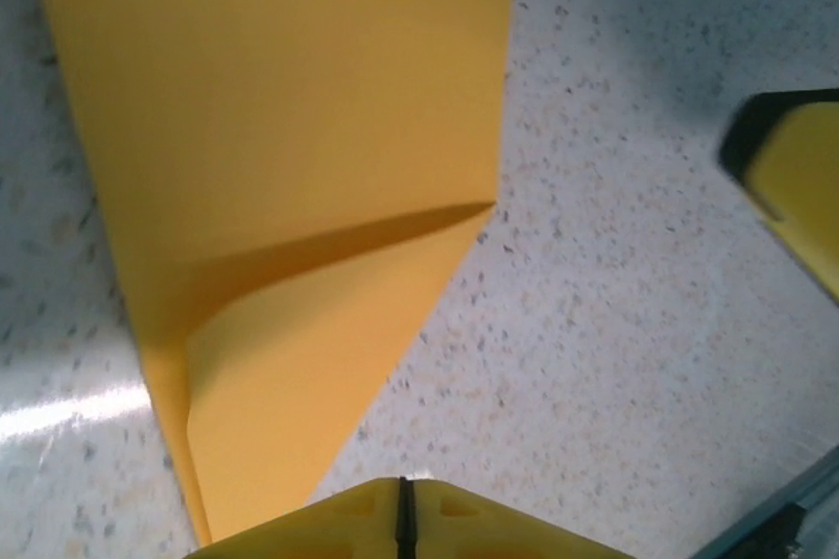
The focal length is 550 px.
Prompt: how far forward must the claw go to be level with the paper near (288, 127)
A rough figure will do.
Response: Approximately 5 centimeters

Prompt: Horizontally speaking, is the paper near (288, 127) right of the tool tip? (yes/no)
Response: No

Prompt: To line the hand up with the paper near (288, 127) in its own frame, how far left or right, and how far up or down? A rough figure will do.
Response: 3 centimeters to the left / 5 centimeters up

